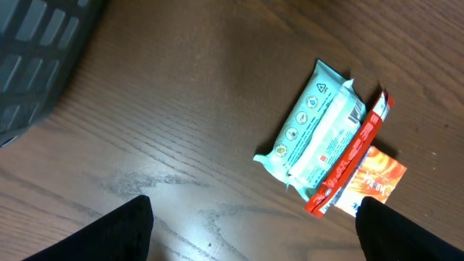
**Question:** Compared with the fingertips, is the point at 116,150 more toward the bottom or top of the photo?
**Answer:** Top.

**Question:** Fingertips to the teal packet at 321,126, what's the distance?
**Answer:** About 17.5cm.

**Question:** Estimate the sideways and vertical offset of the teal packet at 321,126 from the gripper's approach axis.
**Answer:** 6.9cm to the right, 4.5cm down.

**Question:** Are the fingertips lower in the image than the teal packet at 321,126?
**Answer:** Yes.

